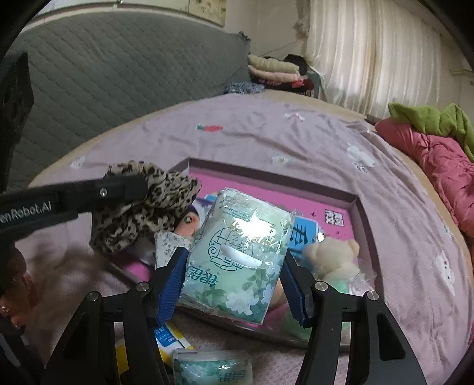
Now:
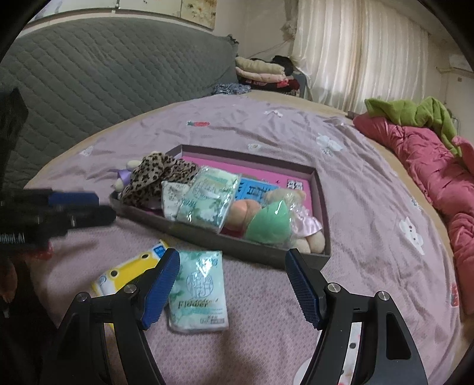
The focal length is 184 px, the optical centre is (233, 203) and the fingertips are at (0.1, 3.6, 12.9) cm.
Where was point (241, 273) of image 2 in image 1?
[273, 364]
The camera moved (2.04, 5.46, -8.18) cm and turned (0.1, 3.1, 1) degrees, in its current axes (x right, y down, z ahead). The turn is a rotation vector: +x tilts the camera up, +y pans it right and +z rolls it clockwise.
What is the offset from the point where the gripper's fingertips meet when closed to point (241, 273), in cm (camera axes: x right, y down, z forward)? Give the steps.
Same point in image 1: (273, 364)
Lens distortion: too large to triangulate
Depth by eye: about 18.6 cm
Right of the camera: about 0.8 cm
Down from the camera: about 7.5 cm
From the fingertips = (right, down, depth) - fingertips = (0.8, 7.5, 18.6) - (0.1, 3.6, 12.9) = (0.7, 3.9, 5.7) cm
Between the fingers? no
